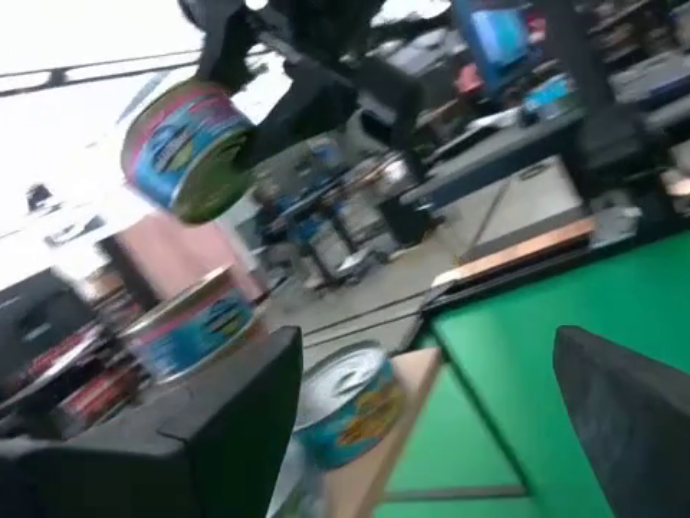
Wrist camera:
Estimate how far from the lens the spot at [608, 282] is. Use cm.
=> Around 55.0 cm
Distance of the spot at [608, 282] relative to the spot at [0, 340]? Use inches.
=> Around 123.7 in
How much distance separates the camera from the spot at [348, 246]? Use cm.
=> Around 511.9 cm
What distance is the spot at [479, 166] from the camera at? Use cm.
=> Around 100.0 cm
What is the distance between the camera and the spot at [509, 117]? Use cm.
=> Around 112.6 cm
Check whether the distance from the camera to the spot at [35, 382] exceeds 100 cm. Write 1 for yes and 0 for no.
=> 1
